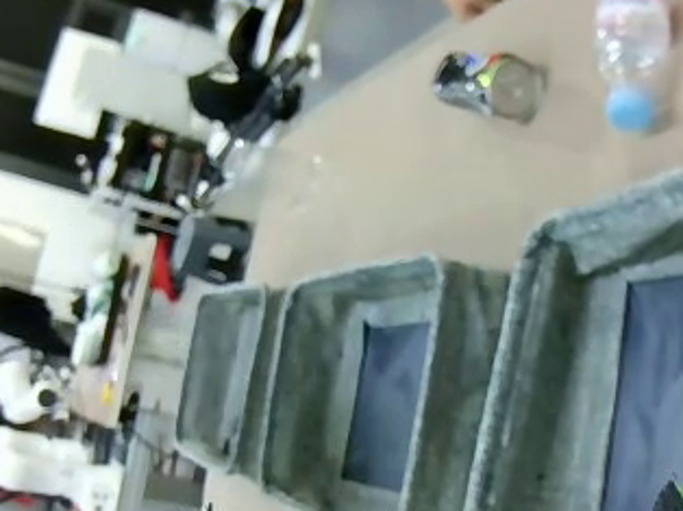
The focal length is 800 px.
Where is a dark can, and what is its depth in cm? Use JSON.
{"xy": [492, 85], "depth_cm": 62.0}
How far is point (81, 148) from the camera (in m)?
5.43
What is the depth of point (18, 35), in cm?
510.6
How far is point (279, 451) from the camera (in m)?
0.78
